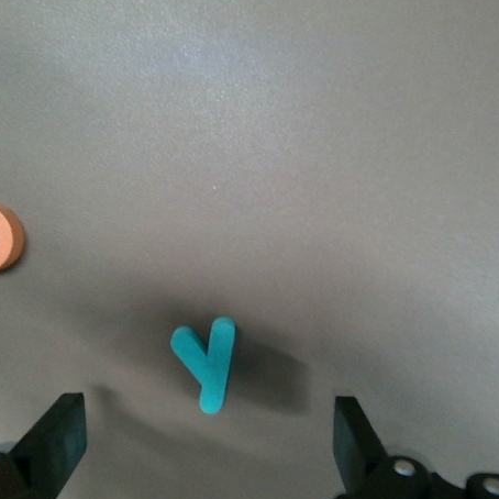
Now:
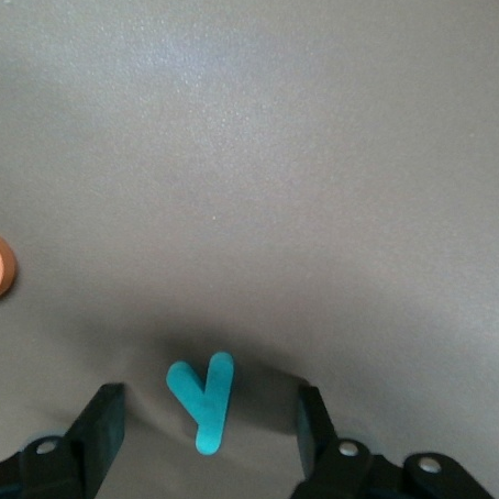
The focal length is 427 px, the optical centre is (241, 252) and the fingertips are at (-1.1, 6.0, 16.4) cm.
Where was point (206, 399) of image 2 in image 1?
[208, 361]
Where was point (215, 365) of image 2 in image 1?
[217, 328]
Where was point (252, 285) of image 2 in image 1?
[252, 253]
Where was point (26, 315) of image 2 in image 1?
[36, 284]
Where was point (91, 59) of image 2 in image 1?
[93, 33]
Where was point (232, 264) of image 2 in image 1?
[232, 232]
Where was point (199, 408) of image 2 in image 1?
[202, 370]
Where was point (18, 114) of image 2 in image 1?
[22, 88]
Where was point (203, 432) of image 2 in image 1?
[206, 393]
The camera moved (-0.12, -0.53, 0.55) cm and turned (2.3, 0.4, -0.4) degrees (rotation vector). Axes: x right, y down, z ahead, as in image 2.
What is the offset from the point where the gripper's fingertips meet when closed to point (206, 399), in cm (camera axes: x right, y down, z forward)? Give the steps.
Same point in image 1: (208, 361)
Lens distortion: small
Corrected for the turn = (208, 361) rotated by (-2.3, -0.4, 0.4) degrees = (204, 379)
Shift in y = 379 - 399 = -20 px
Pixels from centre = 379 - 252 = 127 px
Depth = (focal length * move down - pixels from centre * move ahead) / shift = (427 * (-0.53) - 127 * 0.55) / (-20) = (-226.31 - 69.85) / (-20) = -296.16 / (-20) = 14.8 cm
Right of the camera = (x - centre x) * depth / focal length = (206 - 241) * 14.8 / 427 = -1.2 cm
Down from the camera = (y - centre y) * depth / focal length = (399 - 252) * 14.8 / 427 = 5.1 cm
Offset = (right, down, depth) - fingertips = (-1.2, 5.1, 14.8) - (-1.1, 6.0, 16.4) = (-0.1, -0.9, -1.6) cm
Between the fingers? maybe
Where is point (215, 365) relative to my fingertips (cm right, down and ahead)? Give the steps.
Same point in image 1: (217, 328)
Lens distortion: small
Corrected for the turn = (217, 328) rotated by (-2.3, -0.4, 0.4) degrees = (213, 346)
Shift in y = 346 - 365 = -19 px
Pixels from centre = 346 - 252 = 94 px
Depth = (focal length * move down - pixels from centre * move ahead) / shift = (427 * (-0.53) - 94 * 0.55) / (-19) = (-226.31 - 51.7) / (-19) = -278.01 / (-19) = 14.6 cm
Right of the camera = (x - centre x) * depth / focal length = (215 - 241) * 14.6 / 427 = -0.9 cm
Down from the camera = (y - centre y) * depth / focal length = (365 - 252) * 14.6 / 427 = 3.9 cm
Offset = (right, down, depth) - fingertips = (-0.9, 3.9, 14.6) - (-1.1, 6.0, 16.4) = (0.2, -2.1, -1.8) cm
Between the fingers? no
